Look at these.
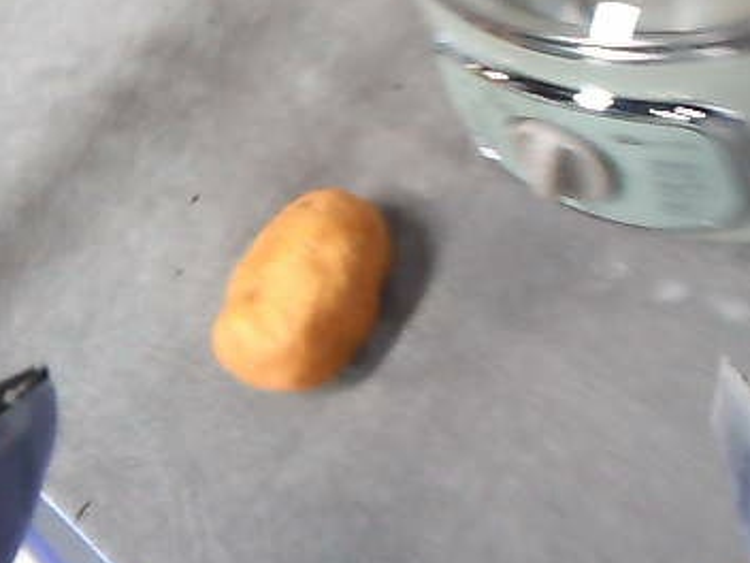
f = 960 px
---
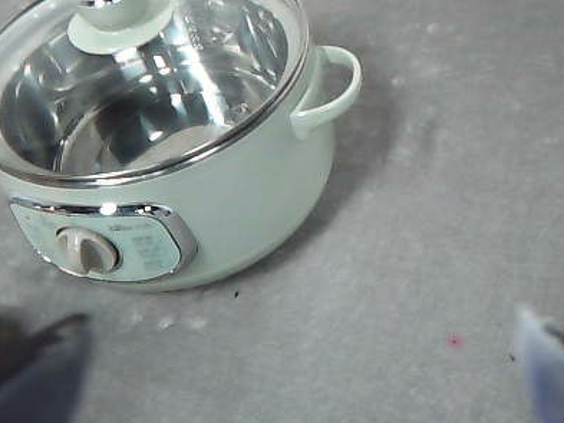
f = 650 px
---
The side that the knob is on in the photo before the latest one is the right.
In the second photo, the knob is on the left.
